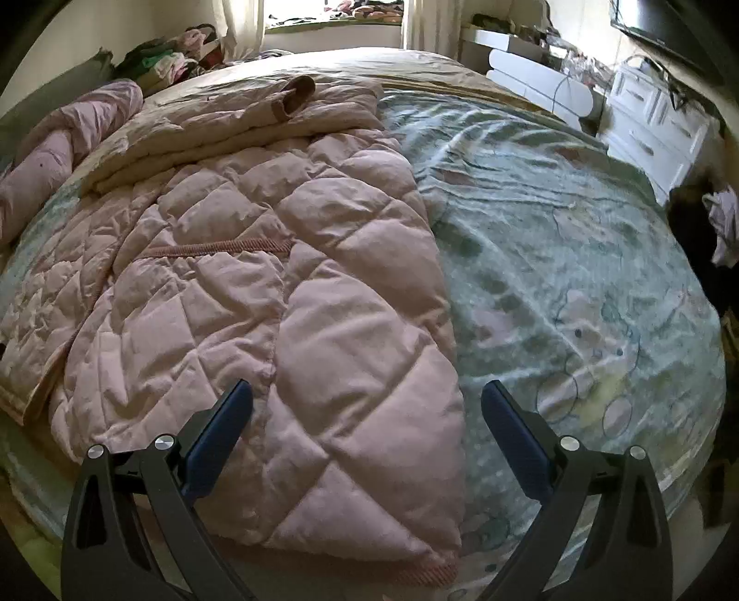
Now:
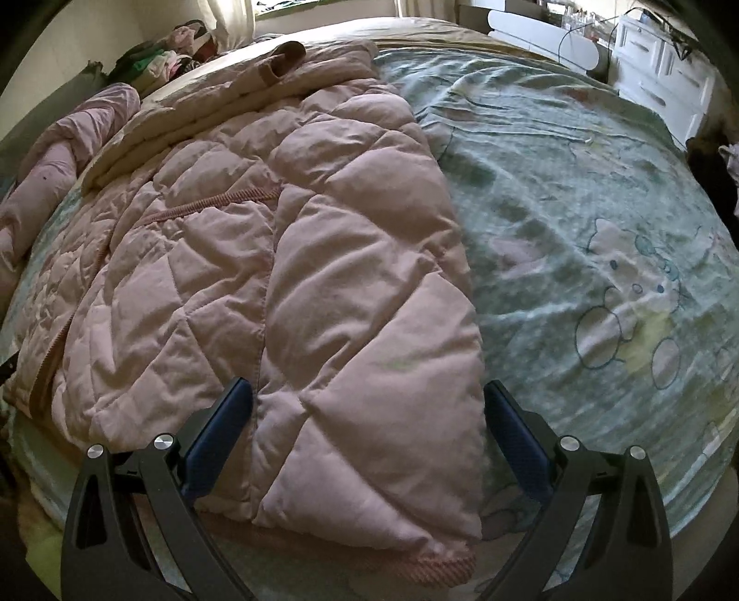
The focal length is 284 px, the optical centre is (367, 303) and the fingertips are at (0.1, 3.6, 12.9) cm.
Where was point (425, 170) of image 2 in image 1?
[425, 248]
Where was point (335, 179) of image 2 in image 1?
[346, 248]
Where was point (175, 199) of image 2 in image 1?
[185, 235]
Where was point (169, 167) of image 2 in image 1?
[177, 195]
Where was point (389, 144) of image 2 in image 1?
[394, 215]
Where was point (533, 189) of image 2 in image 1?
[515, 260]
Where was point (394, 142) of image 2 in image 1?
[399, 214]
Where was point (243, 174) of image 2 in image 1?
[254, 221]
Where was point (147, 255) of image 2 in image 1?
[159, 292]
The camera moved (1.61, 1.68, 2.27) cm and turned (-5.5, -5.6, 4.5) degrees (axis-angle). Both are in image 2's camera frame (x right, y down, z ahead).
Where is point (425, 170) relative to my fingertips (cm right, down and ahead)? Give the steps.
In image 1: (425, 248)
Lens distortion: too large to triangulate
Depth by eye ≈ 13.5 cm
Right of the camera ≈ 3.0 cm
Down from the camera ≈ -7.0 cm
Offset = (right, down, depth) - fingertips = (3.0, -7.0, 13.5) - (0.1, 3.6, 12.9) = (2.9, -10.6, 0.6) cm
Between the fingers? no
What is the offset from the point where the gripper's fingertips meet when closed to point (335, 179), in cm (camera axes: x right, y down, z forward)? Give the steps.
In image 1: (346, 248)
Lens distortion: too large to triangulate
Depth by eye ≈ 13.7 cm
Right of the camera ≈ -1.6 cm
Down from the camera ≈ -6.4 cm
Offset = (right, down, depth) - fingertips = (-1.6, -6.4, 13.7) - (0.1, 3.6, 12.9) = (-1.7, -10.0, 0.8) cm
Between the fingers? no
